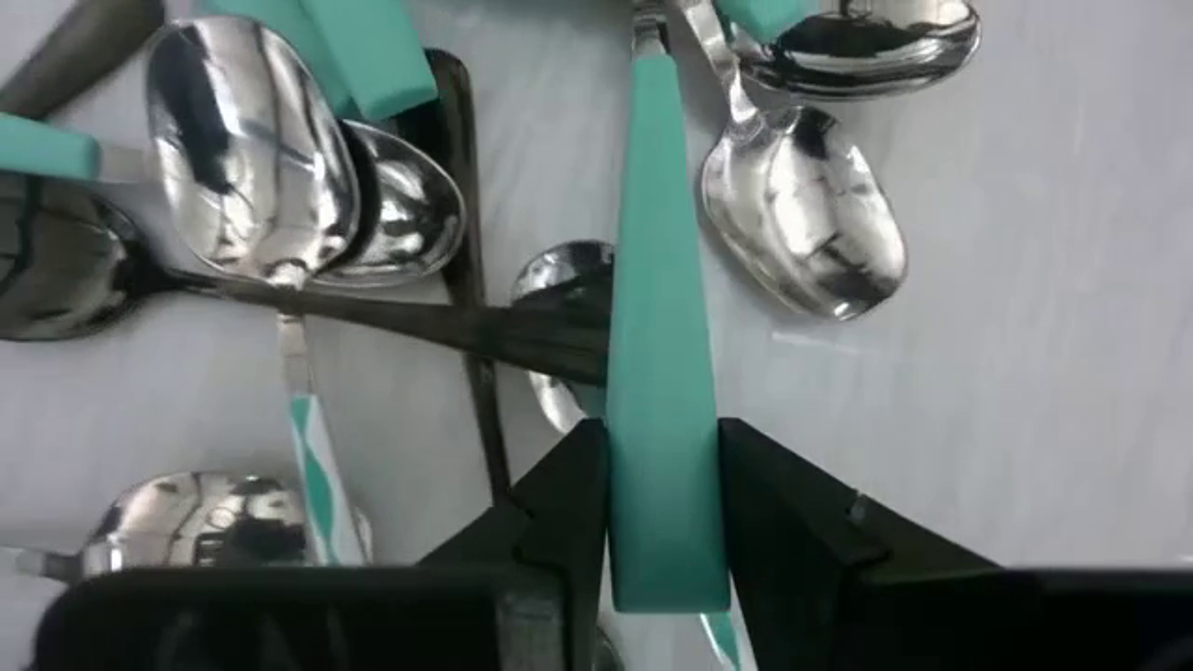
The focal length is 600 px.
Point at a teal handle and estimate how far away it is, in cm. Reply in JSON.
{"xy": [664, 520], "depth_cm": 8.9}
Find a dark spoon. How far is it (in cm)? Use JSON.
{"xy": [81, 271], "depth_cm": 13.4}
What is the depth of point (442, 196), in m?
0.14
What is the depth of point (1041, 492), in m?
0.16
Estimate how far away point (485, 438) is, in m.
0.15
